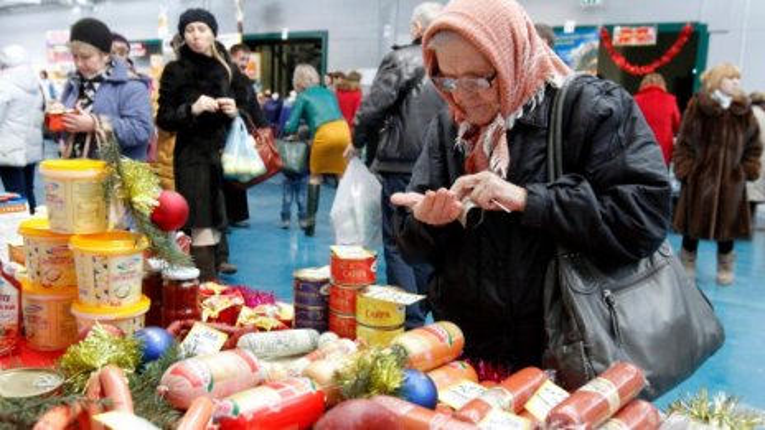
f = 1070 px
Q: Based on this photo, what's the distance between the yellow plastic bucket at (109, 267) and the packaged meat product at (210, 376)? Answer in feet.
A: 1.3
Q: Estimate the distance from the camera to the packaged meat product at (210, 376). Answer in feet.
A: 5.0
Q: Depth estimate for the plastic shopping bag at (356, 206), please. Answer in feet.
A: 12.6
Q: How far off is the yellow plastic bucket at (109, 267) from whoever took this picture? Answer in feet.
A: 6.0
Q: Checking: how far is the gold tinsel garland at (137, 198) from my camera right now? Answer in feet.
A: 6.0
Q: Estimate the real-world distance between the bucket lid at (109, 243) and pixel (675, 366). Answer in feet.
A: 3.3
Q: How far into the scene is the bucket lid at (109, 243), counting from the camera? Answer in feet.
A: 6.0
Q: Does pixel (572, 203) sit beyond the 2ft mark from the camera? (Y/N)
A: Y
